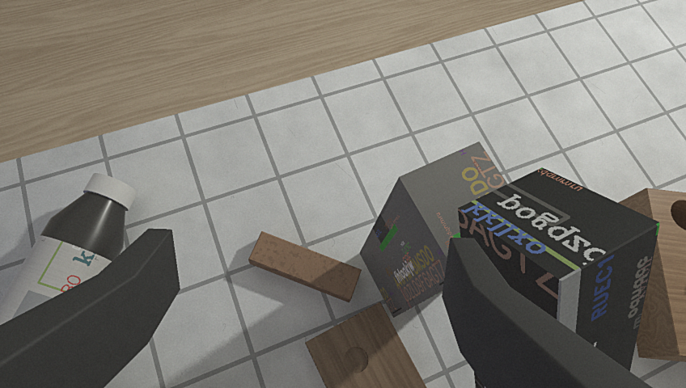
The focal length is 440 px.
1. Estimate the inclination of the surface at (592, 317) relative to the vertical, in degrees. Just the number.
40
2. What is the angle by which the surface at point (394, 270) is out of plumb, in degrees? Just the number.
0
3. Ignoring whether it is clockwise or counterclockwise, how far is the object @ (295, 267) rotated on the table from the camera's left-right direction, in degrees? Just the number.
20
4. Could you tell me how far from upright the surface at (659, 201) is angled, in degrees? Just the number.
90
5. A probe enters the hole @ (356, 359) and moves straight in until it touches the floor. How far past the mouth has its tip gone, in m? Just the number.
0.003
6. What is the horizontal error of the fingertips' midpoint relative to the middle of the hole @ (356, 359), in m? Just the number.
0.040
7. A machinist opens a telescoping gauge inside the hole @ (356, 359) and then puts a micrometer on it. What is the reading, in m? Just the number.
0.016
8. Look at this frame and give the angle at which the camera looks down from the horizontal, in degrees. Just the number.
67
